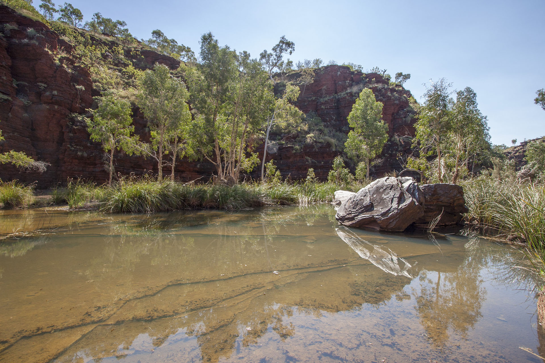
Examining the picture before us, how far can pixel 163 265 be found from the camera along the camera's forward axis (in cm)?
334

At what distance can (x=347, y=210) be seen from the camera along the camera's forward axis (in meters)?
7.09

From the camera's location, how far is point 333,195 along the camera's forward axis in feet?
49.5

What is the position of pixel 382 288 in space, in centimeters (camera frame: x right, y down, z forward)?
(117, 114, 268)

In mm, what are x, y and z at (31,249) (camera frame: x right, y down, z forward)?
(-3872, 1099, 4027)

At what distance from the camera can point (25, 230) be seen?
18.3ft

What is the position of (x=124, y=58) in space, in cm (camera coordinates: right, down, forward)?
(-1855, -1535, 3141)

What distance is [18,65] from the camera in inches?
742

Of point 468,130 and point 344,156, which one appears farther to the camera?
point 344,156

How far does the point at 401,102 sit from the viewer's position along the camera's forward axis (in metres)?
33.8

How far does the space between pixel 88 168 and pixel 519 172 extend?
110ft

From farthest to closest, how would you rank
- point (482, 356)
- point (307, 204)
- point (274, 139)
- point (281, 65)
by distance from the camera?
1. point (281, 65)
2. point (274, 139)
3. point (307, 204)
4. point (482, 356)

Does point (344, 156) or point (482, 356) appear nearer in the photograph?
point (482, 356)

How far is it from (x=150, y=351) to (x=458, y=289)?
2947 millimetres

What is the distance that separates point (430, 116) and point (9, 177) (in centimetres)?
2434

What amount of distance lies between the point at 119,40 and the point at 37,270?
4358 cm

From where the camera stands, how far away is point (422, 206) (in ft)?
21.4

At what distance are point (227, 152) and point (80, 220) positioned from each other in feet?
42.7

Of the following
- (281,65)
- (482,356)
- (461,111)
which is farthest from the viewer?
(281,65)

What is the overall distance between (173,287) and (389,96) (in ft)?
123

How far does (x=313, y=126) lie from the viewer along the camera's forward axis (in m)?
32.1

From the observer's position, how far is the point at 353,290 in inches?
103

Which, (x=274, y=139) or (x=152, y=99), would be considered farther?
(x=274, y=139)
